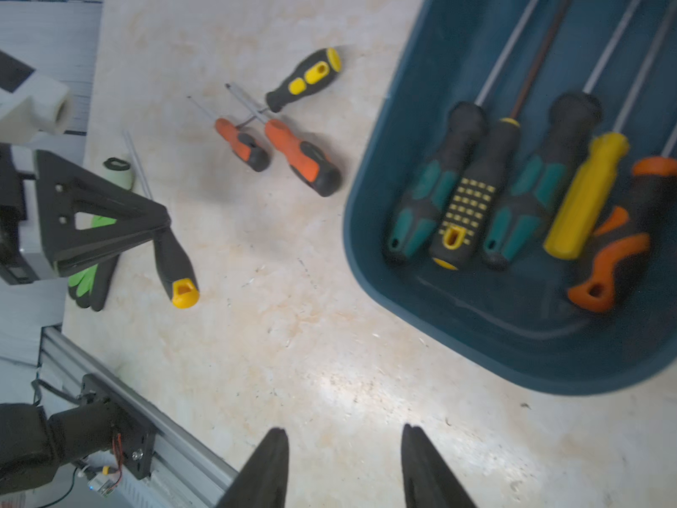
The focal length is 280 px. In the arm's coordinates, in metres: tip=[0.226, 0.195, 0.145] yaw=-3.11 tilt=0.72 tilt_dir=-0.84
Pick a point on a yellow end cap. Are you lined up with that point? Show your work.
Yellow end cap: at (186, 293)
Going straight down, the gripper lands at: (436, 352)
Error right in the picture ≈ -0.177 m
Error up in the picture ≈ 0.040 m
Picture right, in the arm's axes = (cos(yaw), sin(yaw)) = (cos(-3.11), sin(-3.11)) = (-1.000, -0.032)
Picture up, in the arm's axes = (-sin(yaw), cos(yaw)) = (0.032, -1.000)
Move = error right × picture right + error up × picture up = -0.177 × (-1.000, -0.032) + 0.040 × (0.032, -1.000) = (0.178, -0.034) m
Target = tip + move = (0.226, 0.195) + (0.178, -0.034) = (0.404, 0.161) m
Distance to move = √(0.178² + (-0.034)²) = 0.181 m
Lined up (within 0.02 m)? 0.181 ≥ 0.02, so no
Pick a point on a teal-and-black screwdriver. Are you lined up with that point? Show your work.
Teal-and-black screwdriver: at (527, 205)
Going straight down, the gripper lands at: (436, 352)
Error right in the picture ≈ 0.059 m
Error up in the picture ≈ 0.089 m
Picture right, in the arm's axes = (cos(yaw), sin(yaw)) = (cos(-3.11), sin(-3.11)) = (-1.000, -0.032)
Picture up, in the arm's axes = (-sin(yaw), cos(yaw)) = (0.032, -1.000)
Move = error right × picture right + error up × picture up = 0.059 × (-1.000, -0.032) + 0.089 × (0.032, -1.000) = (-0.056, -0.091) m
Target = tip + move = (0.226, 0.195) + (-0.056, -0.091) = (0.170, 0.104) m
Distance to move = √((-0.056)² + (-0.091)²) = 0.107 m
Lined up (within 0.02 m)? 0.107 ≥ 0.02, so no
